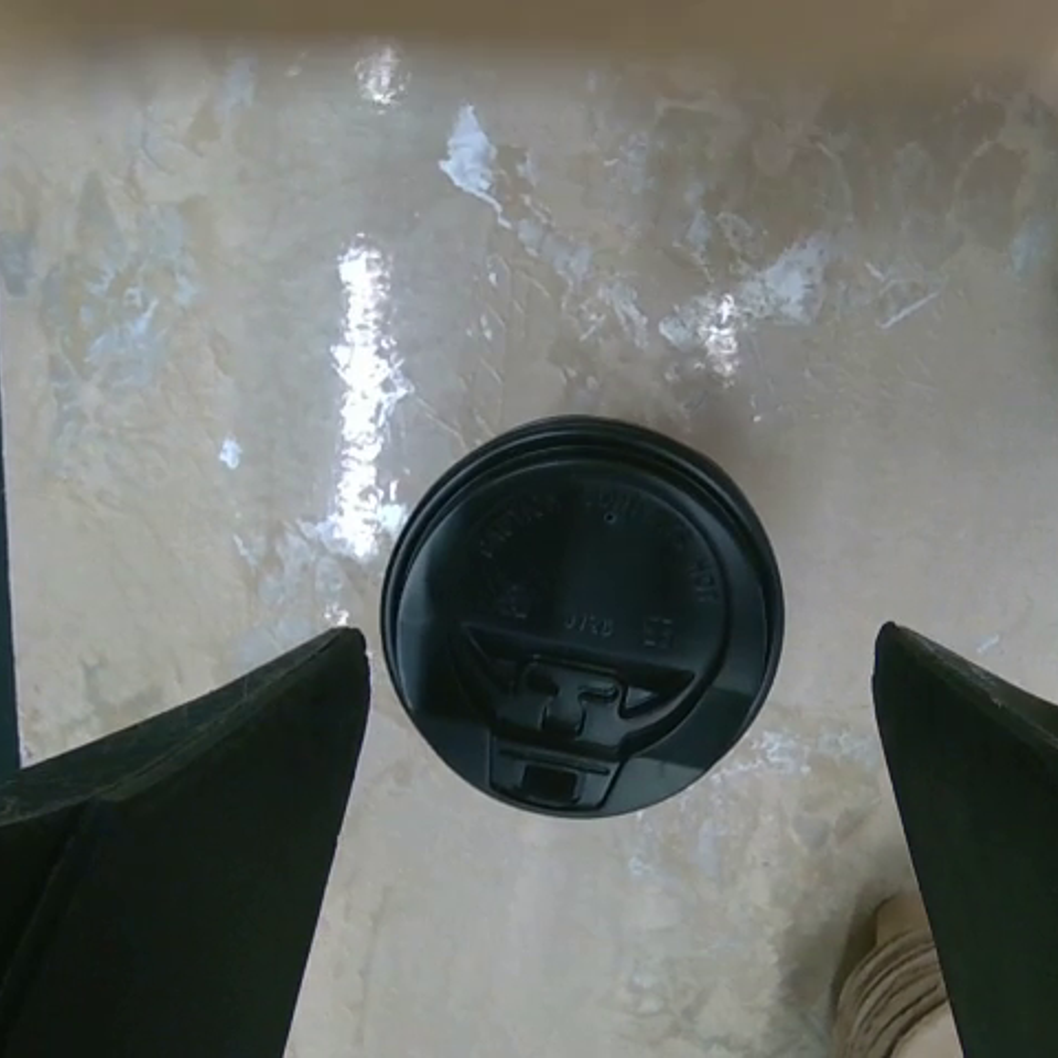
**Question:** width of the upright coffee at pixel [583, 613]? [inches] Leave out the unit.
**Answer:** 3.4

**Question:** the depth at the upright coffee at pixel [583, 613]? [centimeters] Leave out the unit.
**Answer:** 18.3

